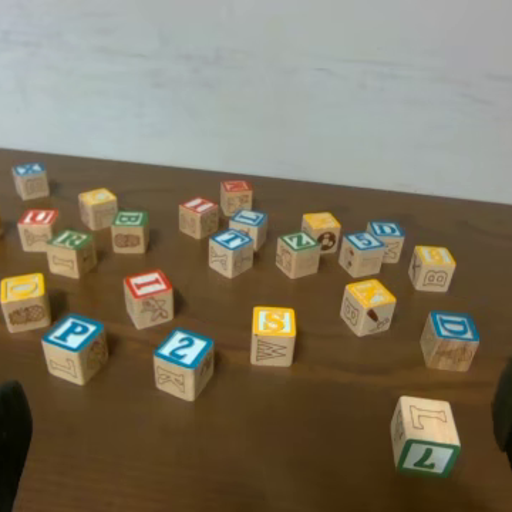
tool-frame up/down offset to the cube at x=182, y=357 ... 10.9 cm down
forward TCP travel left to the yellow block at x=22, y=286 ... 22.6 cm
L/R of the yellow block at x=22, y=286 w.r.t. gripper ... left
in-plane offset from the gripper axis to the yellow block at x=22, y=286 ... 17.7 cm to the left, 9.2 cm down
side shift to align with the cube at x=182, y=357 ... 4.9 cm to the left
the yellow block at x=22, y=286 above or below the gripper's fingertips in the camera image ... above
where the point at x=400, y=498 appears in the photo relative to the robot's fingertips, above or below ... below
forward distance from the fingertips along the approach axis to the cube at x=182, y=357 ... 16.5 cm
